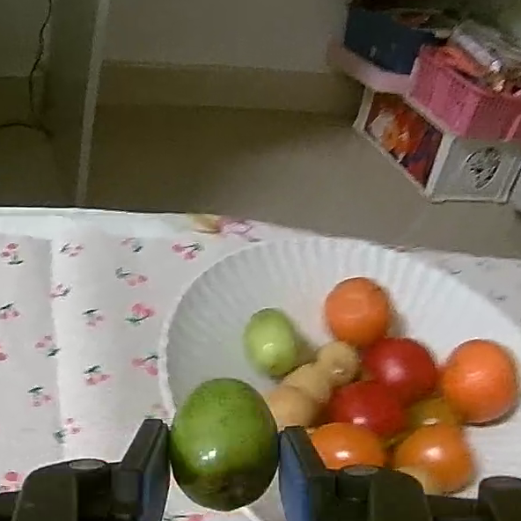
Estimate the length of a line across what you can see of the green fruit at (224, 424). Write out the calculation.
Physical size ≈ 3.1 cm
Opposite edges: (224, 378), (224, 510)
Size in the image = 510 − 378 = 132 px
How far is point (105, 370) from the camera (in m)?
0.319
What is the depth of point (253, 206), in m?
1.129
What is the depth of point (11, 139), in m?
1.121
